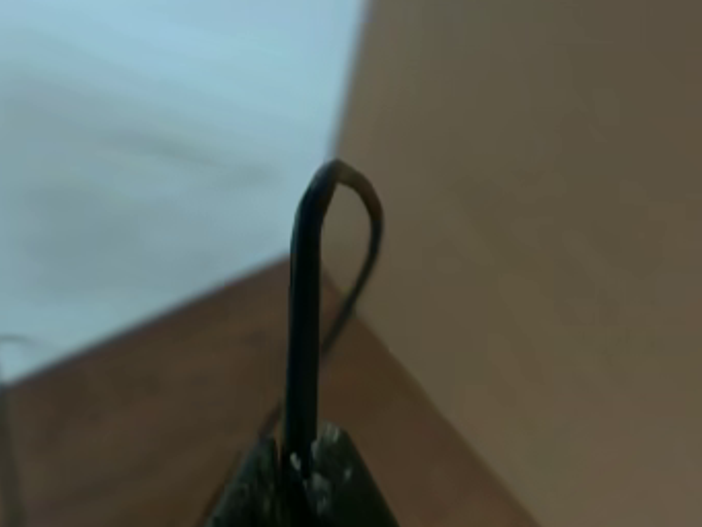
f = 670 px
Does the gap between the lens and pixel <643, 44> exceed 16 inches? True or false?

False

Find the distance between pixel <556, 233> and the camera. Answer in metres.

0.397

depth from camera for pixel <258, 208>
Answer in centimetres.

54.7

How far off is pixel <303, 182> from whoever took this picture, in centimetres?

56.2

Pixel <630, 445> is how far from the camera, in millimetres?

416

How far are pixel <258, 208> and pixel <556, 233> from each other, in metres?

0.247

